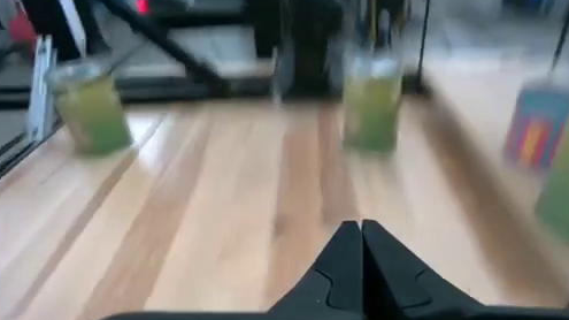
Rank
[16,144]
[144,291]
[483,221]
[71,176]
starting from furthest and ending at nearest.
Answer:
1. [16,144]
2. [71,176]
3. [483,221]
4. [144,291]

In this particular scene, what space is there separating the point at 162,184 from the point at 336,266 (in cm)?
37.6

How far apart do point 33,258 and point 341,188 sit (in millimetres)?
288

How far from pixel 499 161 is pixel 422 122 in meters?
0.178

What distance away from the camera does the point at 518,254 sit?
11.26 inches

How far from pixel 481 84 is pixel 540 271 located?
27.6 centimetres

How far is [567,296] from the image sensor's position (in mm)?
249

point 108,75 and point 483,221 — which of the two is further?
point 108,75

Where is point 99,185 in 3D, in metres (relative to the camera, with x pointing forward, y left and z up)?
(0.432, 0.204, -0.029)

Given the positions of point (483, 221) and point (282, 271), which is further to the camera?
point (483, 221)

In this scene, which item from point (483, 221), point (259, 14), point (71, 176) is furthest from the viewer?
point (259, 14)

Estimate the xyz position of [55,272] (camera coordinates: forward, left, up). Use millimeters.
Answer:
(324, 190, -94)

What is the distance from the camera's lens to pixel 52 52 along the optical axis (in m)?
0.565

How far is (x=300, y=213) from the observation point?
1.178ft

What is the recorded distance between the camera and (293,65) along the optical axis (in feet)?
1.857

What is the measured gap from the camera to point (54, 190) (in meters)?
0.431

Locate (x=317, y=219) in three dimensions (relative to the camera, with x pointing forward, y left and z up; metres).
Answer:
(0.350, -0.032, -0.056)

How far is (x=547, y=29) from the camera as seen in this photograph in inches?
128.13

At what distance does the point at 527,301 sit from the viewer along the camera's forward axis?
250mm

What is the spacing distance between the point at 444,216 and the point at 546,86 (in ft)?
0.474

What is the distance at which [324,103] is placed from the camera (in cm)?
57.0

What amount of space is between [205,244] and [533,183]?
0.285 meters

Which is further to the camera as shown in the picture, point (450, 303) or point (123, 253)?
point (123, 253)
